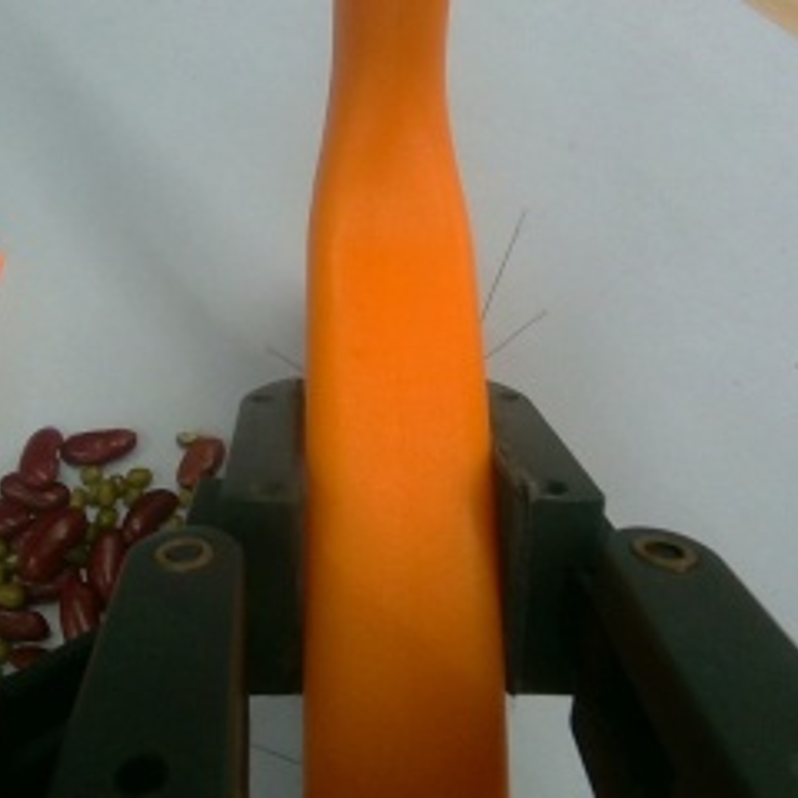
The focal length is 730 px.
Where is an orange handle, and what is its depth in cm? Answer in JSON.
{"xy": [407, 716], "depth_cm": 7.6}
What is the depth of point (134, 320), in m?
0.175
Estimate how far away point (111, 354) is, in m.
0.171
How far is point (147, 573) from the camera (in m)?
0.068
